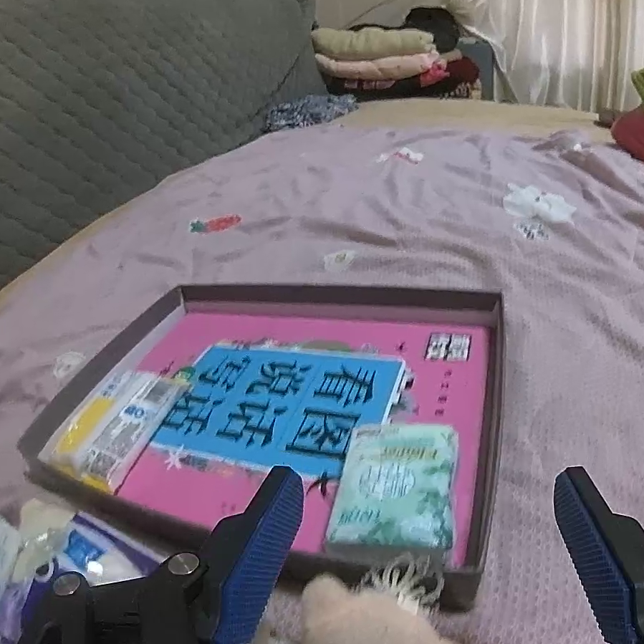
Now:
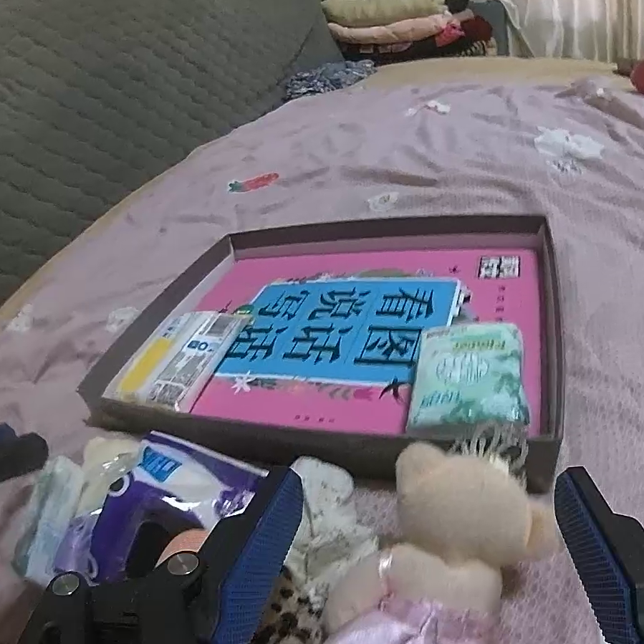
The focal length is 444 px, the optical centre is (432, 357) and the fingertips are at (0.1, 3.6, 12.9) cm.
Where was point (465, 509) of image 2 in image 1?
out of view
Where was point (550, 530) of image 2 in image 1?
out of view
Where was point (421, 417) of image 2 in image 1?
[338, 535]
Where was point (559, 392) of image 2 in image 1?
[489, 512]
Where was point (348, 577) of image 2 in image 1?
out of view
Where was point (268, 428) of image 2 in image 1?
[188, 525]
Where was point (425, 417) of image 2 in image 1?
[342, 535]
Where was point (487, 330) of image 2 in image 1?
[420, 433]
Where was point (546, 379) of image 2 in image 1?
[479, 492]
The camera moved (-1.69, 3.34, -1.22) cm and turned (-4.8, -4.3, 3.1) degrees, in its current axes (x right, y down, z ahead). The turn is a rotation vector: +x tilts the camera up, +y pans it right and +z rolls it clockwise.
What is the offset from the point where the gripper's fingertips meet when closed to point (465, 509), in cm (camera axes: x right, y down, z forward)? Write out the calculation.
Same point in image 1: out of view, so can't triangulate
Depth by eye ~ 13.5 cm
Right of the camera ~ 1.0 cm
Down from the camera ~ 4.8 cm
Offset = (right, down, depth) - fingertips = (1.0, 4.8, 13.5) - (0.1, 3.6, 12.9) = (0.9, 1.2, 0.6) cm
Between the fingers? maybe
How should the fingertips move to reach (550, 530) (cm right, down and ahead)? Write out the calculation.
Same point in image 1: out of view, so can't triangulate
Depth by eye ~ 14.8 cm
Right of the camera ~ 4.3 cm
Down from the camera ~ 6.3 cm
Offset = (right, down, depth) - fingertips = (4.3, 6.3, 14.8) - (0.1, 3.6, 12.9) = (4.2, 2.7, 1.9) cm
Between the fingers? no
